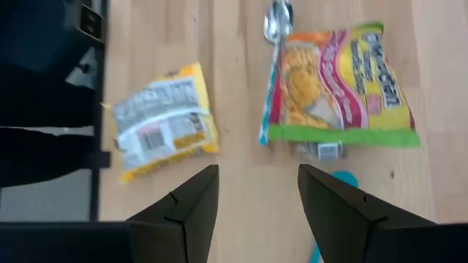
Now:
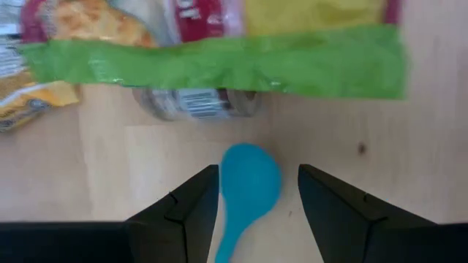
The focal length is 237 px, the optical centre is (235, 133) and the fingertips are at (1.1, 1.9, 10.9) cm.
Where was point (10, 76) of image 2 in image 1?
[193, 134]
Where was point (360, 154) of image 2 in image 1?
[391, 177]
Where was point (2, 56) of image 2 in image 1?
[187, 124]
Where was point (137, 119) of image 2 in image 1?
[264, 162]
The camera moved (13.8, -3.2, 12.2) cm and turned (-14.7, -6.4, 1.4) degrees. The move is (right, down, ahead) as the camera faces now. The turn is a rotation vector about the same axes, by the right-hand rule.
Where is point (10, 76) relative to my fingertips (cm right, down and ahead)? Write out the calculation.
In image 1: (193, 134)
Lens distortion: small
Corrected for the turn = (193, 134) rotated by (14.7, 6.4, -1.4) degrees = (218, 73)
Shift in x = 218 - 10 = 208 px
Pixels from centre = 218 - 235 = -17 px
Depth = (focal length * move right - pixels from centre * move ahead) / shift = (237 * 13.8 - (-17) * 12.2) / 208 = (3270.6 - (-207.4)) / 208 = 3478 / 208 = 16.7 cm
Right of the camera ≈ -16.0 cm
Down from the camera ≈ -4.1 cm
Offset = (right, down, depth) - fingertips = (-16.0, -4.1, 16.7) - (1.1, 1.9, 10.9) = (-17.1, -6.0, 5.8) cm
Between the fingers? no
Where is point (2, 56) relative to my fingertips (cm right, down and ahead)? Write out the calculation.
In image 1: (187, 124)
Lens distortion: small
Corrected for the turn = (187, 124) rotated by (14.7, 6.4, -1.4) degrees = (212, 63)
Shift in x = 212 - 2 = 210 px
Pixels from centre = 212 - 235 = -23 px
Depth = (focal length * move right - pixels from centre * move ahead) / shift = (237 * 13.8 - (-23) * 12.2) / 210 = (3270.6 - (-280.6)) / 210 = 3551.2 / 210 = 16.9 cm
Right of the camera ≈ -16.8 cm
Down from the camera ≈ -5.5 cm
Offset = (right, down, depth) - fingertips = (-16.8, -5.5, 16.9) - (1.1, 1.9, 10.9) = (-17.9, -7.4, 6.0) cm
Between the fingers? no
